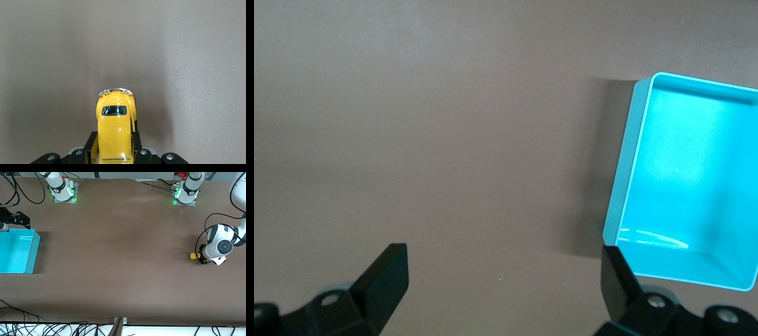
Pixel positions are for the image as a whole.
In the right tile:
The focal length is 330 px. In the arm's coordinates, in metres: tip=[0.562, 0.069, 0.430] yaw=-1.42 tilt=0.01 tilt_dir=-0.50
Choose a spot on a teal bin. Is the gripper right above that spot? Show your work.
Teal bin: at (630, 174)
Where the gripper would land: (519, 139)
Gap right in the picture ≈ 0.175 m
Gap up in the picture ≈ -0.046 m
Picture right, in the arm's axes = (cos(yaw), sin(yaw)) = (cos(-1.42), sin(-1.42)) = (0.150, -0.989)
Picture up, in the arm's axes = (-sin(yaw), cos(yaw)) = (0.989, 0.150)
Move = gap right · picture right + gap up · picture up = 0.175 · (0.150, -0.989) + (-0.046) · (0.989, 0.150) = (-0.019, -0.180) m
New position = tip + move = (0.562, 0.069) + (-0.019, -0.180) = (0.543, -0.111) m
Distance to move = √((-0.019)² + (-0.180)²) = 0.181 m
Lined up (within 0.02 m)? 0.181 ≥ 0.02, so no
